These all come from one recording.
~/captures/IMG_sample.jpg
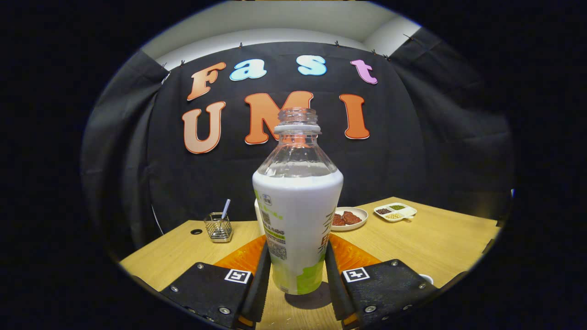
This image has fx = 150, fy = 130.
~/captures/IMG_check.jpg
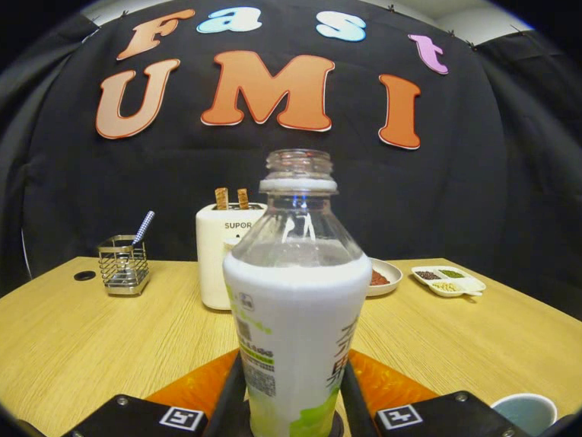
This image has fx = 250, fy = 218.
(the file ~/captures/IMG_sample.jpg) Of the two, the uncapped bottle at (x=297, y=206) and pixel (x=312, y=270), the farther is pixel (x=312, y=270).
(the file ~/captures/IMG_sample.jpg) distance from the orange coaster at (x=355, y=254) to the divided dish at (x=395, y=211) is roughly 49.4 cm
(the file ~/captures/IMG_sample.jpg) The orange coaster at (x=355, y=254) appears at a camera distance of 9.3 cm.
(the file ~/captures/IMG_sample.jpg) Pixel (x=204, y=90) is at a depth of 61.3 cm.
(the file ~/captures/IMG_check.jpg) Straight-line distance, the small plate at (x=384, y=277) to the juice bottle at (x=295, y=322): 40.2 cm.
